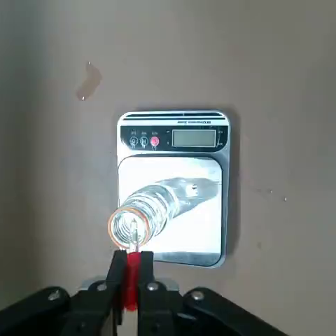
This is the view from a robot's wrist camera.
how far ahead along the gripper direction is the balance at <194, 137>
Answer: 7.7 in along the approach axis.
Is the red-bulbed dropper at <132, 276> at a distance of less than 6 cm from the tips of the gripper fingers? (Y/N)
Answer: Y
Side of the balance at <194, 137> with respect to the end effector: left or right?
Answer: From what I can see, right.
